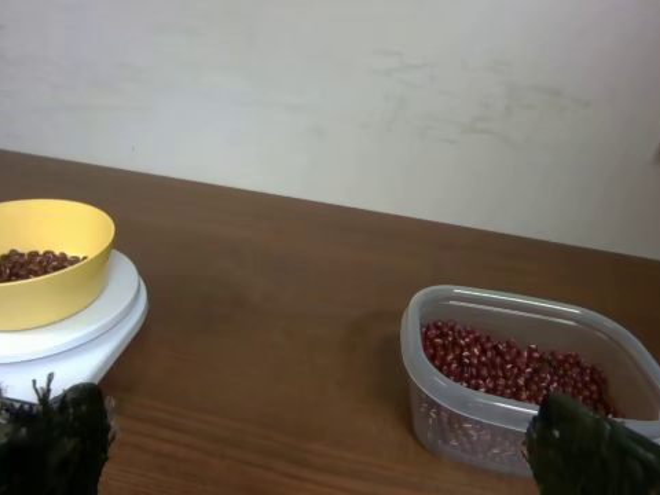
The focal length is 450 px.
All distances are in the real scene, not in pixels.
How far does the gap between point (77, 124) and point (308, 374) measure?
0.527m

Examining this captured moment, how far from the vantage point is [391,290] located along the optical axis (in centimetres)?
45.6

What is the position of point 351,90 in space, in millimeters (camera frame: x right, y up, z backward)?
(27, 198, -561)

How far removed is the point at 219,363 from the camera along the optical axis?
33.8 cm

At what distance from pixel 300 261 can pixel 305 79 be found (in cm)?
24.1

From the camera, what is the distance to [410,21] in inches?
20.34

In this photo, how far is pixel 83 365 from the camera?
291mm

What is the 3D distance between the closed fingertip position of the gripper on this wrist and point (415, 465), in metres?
0.222

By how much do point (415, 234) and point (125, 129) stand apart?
1.408 feet

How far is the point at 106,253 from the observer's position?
30.9 centimetres

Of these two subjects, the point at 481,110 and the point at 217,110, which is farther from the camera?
the point at 217,110

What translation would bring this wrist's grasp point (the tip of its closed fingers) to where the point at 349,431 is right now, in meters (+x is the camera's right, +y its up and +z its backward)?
(0.015, -0.088, -0.205)

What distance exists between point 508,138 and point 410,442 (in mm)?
414

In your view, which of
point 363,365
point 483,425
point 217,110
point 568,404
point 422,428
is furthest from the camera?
point 217,110

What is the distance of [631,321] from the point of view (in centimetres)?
46.3

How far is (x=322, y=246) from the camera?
0.518m

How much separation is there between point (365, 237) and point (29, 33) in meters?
0.516

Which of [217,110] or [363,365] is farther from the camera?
[217,110]

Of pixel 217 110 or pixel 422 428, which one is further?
pixel 217 110

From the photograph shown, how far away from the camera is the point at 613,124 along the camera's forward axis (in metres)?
0.539

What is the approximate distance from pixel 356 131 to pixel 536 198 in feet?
0.839

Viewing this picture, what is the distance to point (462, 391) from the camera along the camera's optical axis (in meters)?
0.244

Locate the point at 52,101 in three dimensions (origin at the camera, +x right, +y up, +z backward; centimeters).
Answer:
(-39.0, 20.6, -61.8)

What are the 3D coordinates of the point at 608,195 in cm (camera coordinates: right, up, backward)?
(36.2, 6.7, -58.0)

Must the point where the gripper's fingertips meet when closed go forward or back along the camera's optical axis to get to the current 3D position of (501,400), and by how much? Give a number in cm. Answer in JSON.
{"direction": "forward", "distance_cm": 14.6}

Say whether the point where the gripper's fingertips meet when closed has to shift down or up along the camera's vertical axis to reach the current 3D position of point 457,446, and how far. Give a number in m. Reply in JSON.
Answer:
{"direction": "down", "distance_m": 0.088}

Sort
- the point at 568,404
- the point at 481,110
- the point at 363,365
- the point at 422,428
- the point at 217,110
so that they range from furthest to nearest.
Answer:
the point at 217,110 → the point at 481,110 → the point at 363,365 → the point at 422,428 → the point at 568,404
